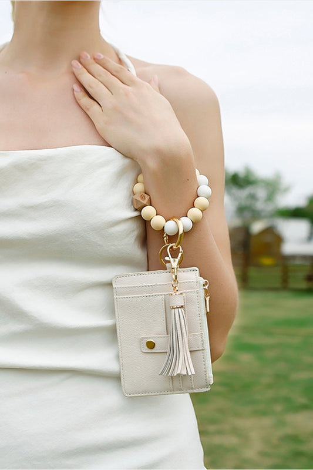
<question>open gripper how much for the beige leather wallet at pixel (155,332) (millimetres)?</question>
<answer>93 millimetres</answer>
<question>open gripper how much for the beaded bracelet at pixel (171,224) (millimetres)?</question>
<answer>76 millimetres</answer>
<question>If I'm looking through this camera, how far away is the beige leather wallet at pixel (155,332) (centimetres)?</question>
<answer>92.8 centimetres</answer>
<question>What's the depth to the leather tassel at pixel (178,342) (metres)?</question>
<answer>0.905 metres</answer>
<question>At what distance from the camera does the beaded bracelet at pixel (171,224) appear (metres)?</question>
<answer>0.915 metres</answer>
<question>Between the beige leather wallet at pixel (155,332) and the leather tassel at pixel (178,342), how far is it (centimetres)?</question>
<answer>3.4 centimetres</answer>
